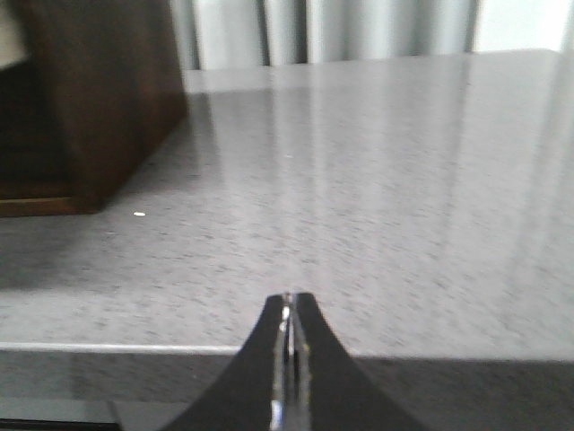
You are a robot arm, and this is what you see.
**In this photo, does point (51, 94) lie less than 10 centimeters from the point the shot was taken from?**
No

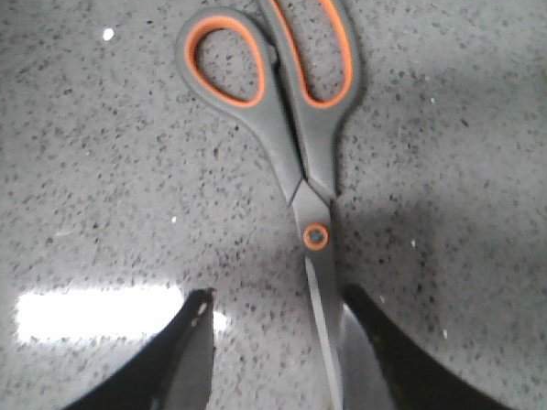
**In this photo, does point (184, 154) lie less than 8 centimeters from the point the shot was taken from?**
No

